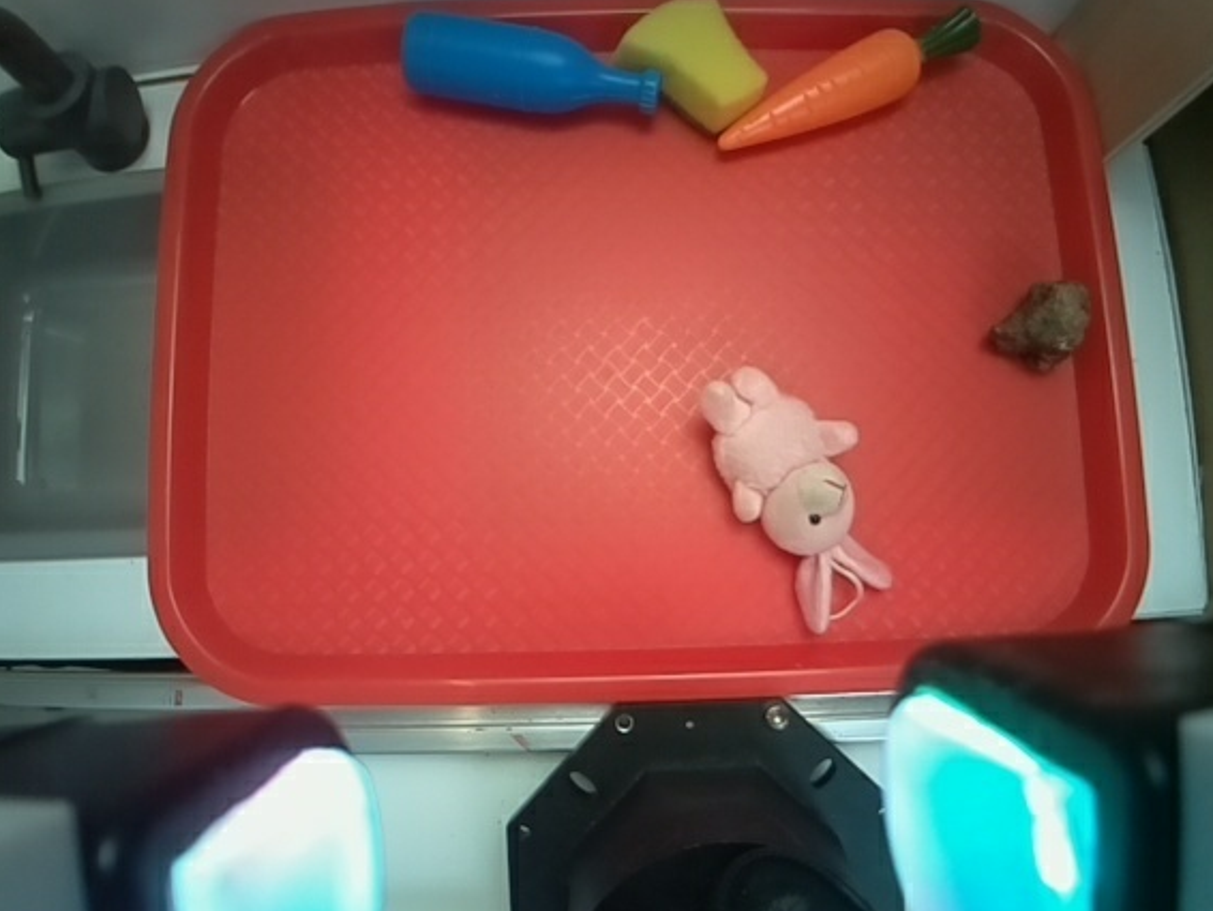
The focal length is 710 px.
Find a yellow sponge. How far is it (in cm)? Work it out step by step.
Location: (689, 56)
Edges: (644, 15), (758, 102)
Size in the image = √((758 - 644)² + (102 - 15)²) = 143 px
True size ≈ 6.2 cm
Depth = focal length · true size / size in the image = 710 · 6.2 / 143 = 30.8 cm
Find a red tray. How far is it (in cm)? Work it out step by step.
Location: (416, 404)
Edges: (154, 355), (1127, 352)
Size in the image = √((1127 - 154)² + (355 - 352)²) = 973 px
True size ≈ 42.4 cm
Depth = focal length · true size / size in the image = 710 · 42.4 / 973 = 30.9 cm
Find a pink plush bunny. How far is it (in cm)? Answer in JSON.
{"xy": [791, 487], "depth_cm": 28.6}
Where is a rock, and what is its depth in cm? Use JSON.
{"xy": [1046, 324], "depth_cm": 29.5}
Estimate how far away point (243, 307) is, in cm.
31.0
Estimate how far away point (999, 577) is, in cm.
30.5
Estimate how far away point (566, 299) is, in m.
0.31
